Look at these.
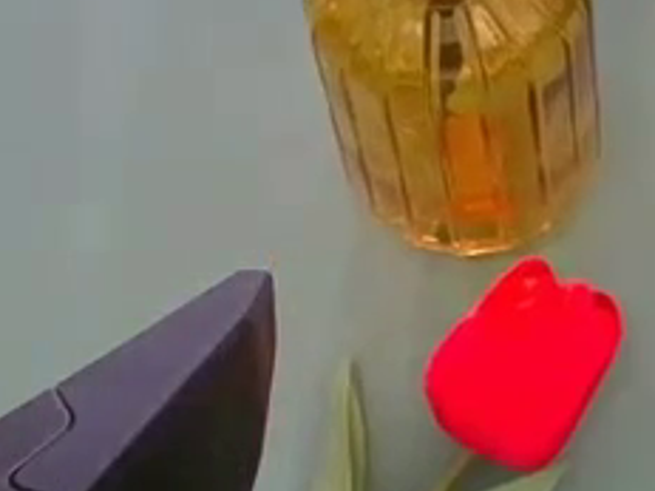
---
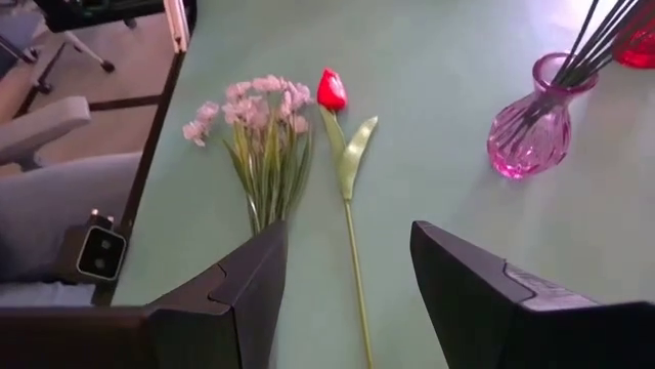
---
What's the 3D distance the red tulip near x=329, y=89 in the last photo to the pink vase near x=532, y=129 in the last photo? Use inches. 7.9 inches
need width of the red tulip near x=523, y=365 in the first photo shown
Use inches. 1.4 inches
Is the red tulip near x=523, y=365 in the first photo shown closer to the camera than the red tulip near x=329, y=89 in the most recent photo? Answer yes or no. yes
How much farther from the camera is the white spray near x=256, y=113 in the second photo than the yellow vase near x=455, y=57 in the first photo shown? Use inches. 7.4 inches
